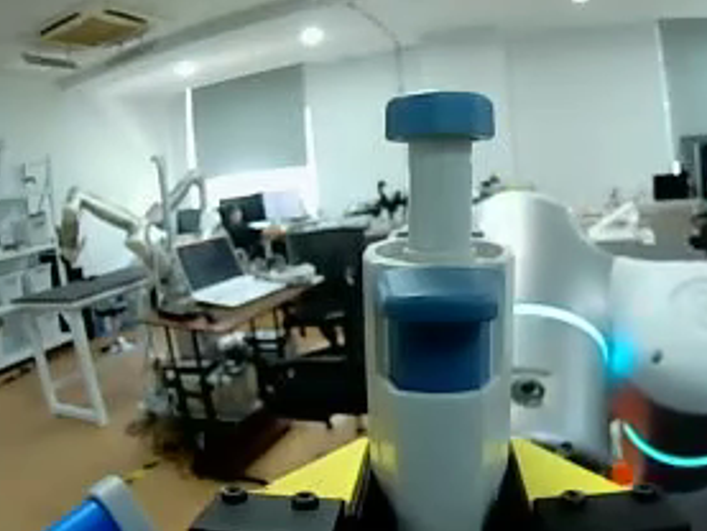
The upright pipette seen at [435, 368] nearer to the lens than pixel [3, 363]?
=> yes
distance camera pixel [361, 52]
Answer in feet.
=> It's roughly 17.4 feet from the lens.
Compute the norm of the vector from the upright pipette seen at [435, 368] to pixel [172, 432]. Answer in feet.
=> About 9.5 feet, straight-line.
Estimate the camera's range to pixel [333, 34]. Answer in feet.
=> Maybe 15.0 feet.
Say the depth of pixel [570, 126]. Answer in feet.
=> The camera is 15.5 feet from pixel [570, 126].
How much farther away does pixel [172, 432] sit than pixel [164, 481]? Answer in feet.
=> My estimate is 1.6 feet.
